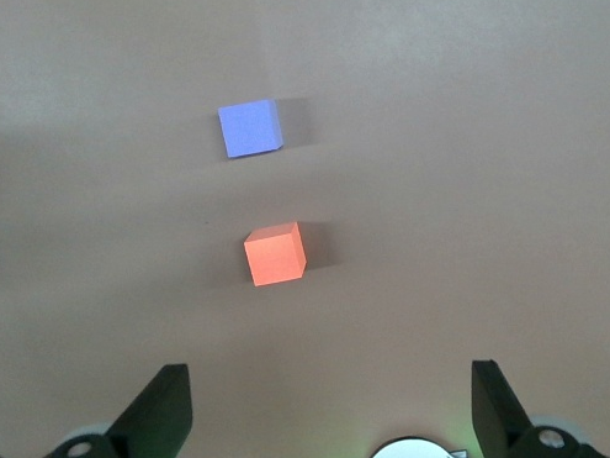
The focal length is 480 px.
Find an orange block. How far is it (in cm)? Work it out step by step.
Position in the image: (274, 248)
Edges: (247, 260), (301, 248)
Apparent size = sqrt((301 - 247)^2 + (260 - 248)^2) = 55 px
True size ≈ 7.0 cm
Distance from the camera = focal length * true size / apparent size = 480 * 7.0 / 55 = 61.1 cm
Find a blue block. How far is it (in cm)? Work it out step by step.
Position in the image: (252, 125)
Edges: (223, 133), (278, 123)
Apparent size = sqrt((278 - 223)^2 + (133 - 123)^2) = 56 px
True size ≈ 6.8 cm
Distance from the camera = focal length * true size / apparent size = 480 * 6.8 / 56 = 58.3 cm
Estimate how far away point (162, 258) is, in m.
0.664
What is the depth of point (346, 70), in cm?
61.1
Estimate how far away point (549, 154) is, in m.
0.640
